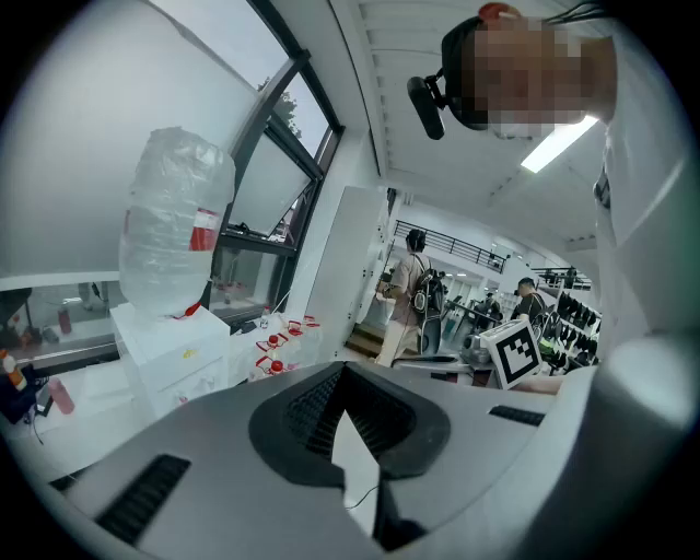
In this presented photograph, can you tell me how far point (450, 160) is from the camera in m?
1.771

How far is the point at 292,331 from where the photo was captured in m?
1.193

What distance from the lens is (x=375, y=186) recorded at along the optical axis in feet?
8.399

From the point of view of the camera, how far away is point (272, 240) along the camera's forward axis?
166.7 cm

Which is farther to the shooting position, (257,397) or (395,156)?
(395,156)

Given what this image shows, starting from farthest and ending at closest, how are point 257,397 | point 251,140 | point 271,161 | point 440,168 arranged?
point 440,168 → point 271,161 → point 251,140 → point 257,397

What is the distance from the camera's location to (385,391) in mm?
70

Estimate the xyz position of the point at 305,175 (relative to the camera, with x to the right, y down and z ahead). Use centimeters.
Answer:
(-42.8, -104.7, 145.0)

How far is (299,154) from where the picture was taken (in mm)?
1128

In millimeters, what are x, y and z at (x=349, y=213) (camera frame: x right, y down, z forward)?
(5, -638, 1503)

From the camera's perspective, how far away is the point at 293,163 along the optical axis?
1233 mm

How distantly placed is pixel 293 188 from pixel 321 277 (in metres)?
0.916

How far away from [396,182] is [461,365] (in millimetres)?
3117

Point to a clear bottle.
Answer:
[176, 224]

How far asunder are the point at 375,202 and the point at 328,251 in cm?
63.5

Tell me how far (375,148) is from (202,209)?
2.388 meters

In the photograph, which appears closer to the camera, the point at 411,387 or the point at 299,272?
the point at 411,387

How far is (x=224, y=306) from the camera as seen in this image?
1.214m
